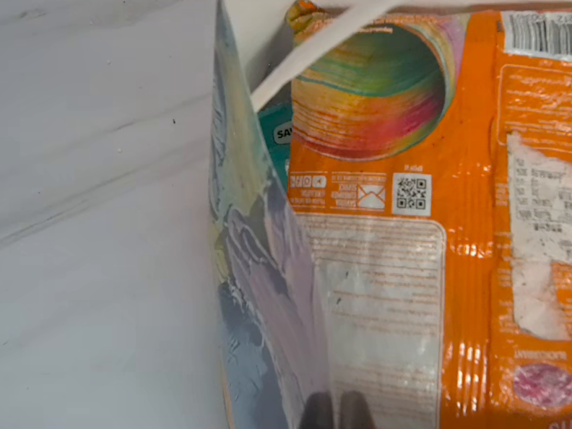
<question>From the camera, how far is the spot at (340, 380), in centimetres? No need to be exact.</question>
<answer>15 cm.</answer>
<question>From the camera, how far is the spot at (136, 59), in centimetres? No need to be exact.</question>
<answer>37 cm.</answer>
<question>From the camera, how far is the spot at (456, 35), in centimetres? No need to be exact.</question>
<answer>15 cm.</answer>
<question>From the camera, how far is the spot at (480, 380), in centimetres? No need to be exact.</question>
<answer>14 cm.</answer>
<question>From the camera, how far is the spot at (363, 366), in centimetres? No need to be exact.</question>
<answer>15 cm.</answer>
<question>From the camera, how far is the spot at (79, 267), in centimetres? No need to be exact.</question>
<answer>33 cm.</answer>
